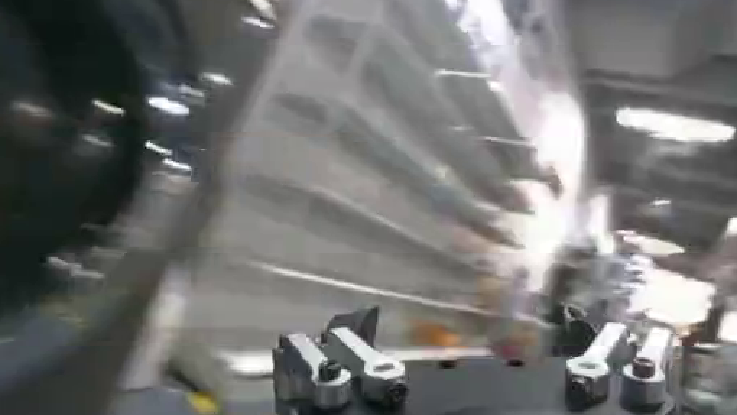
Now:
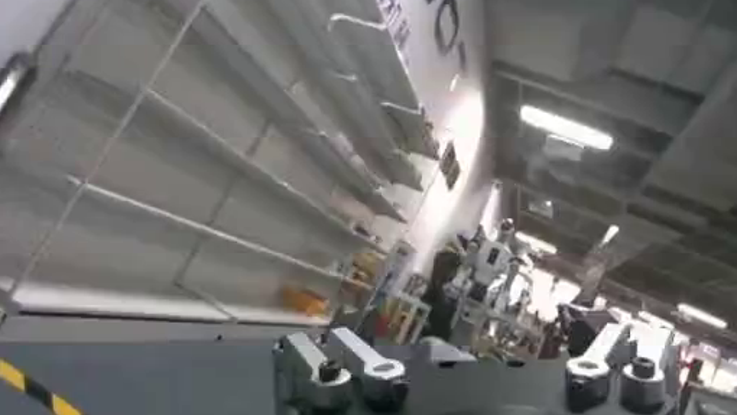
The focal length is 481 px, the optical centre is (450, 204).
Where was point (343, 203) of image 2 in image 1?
[463, 241]
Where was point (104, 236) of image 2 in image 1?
[280, 305]
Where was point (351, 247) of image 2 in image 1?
[474, 280]
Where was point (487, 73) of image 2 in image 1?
[579, 84]
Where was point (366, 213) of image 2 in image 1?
[484, 246]
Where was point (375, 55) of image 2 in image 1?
[479, 100]
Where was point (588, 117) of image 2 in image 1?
[696, 110]
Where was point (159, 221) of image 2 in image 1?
[318, 285]
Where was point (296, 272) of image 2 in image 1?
[427, 310]
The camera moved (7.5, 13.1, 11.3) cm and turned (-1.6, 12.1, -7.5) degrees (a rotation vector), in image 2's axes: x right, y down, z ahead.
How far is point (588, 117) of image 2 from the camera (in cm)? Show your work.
In image 1: (696, 110)
Lens distortion: small
With the camera's turn undone = (696, 110) rotated by (1.6, -12.1, 7.5) degrees = (590, 128)
Shift in y = 128 - 117 = 11 px
Pixels from centre = 128 - 204 = -76 px
Depth = (focal length * move down - pixels from centre * move ahead) / shift = (481 * 13.1 - (-76) * 11.3) / 11 = (6301.1 - (-858.8)) / 11 = 7159.9 / 11 = 650.9 cm
